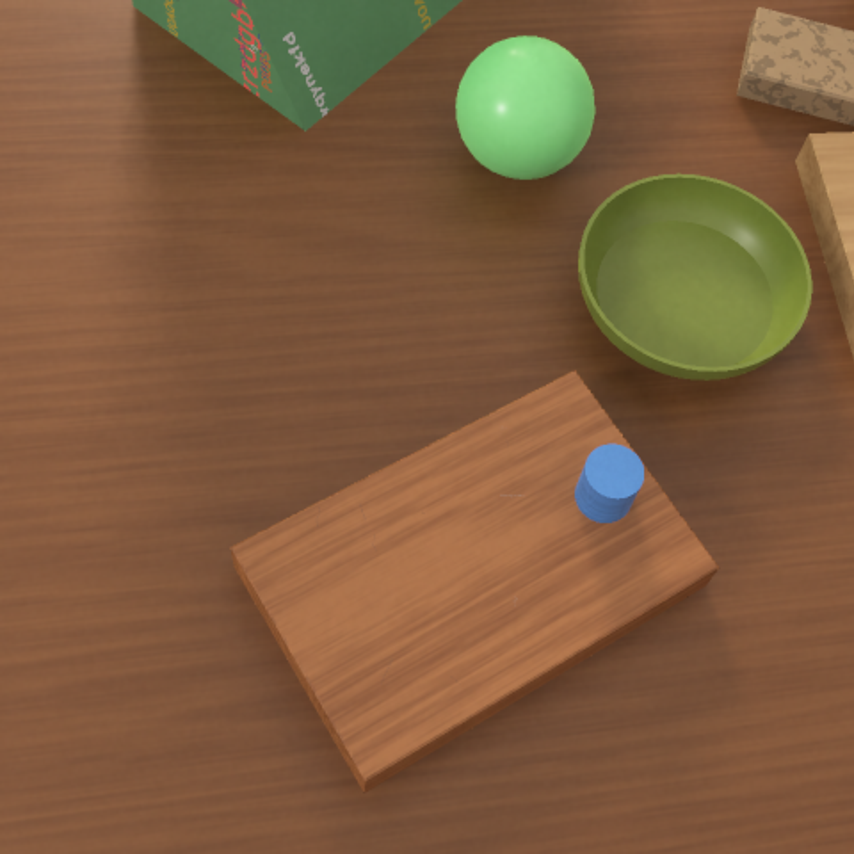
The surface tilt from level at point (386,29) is 59 degrees.
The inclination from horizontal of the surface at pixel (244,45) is 90 degrees.
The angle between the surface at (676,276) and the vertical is 90 degrees.
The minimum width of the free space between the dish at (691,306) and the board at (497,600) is 1.3 centimeters.
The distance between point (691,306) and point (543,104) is 6.6 centimeters.
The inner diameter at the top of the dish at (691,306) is 5.9 centimeters.
